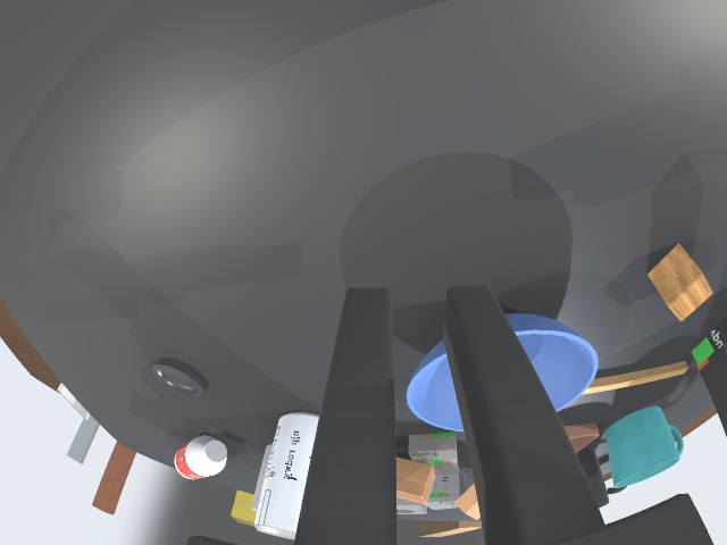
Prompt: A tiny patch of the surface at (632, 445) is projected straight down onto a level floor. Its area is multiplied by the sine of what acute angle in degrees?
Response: 3 deg

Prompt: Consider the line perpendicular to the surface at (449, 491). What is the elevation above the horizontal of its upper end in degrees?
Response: 0 deg

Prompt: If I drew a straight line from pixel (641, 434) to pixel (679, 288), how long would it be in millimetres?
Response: 250mm

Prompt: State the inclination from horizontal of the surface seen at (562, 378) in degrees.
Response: 57 deg

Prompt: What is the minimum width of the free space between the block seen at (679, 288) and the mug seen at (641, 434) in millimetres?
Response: 218mm

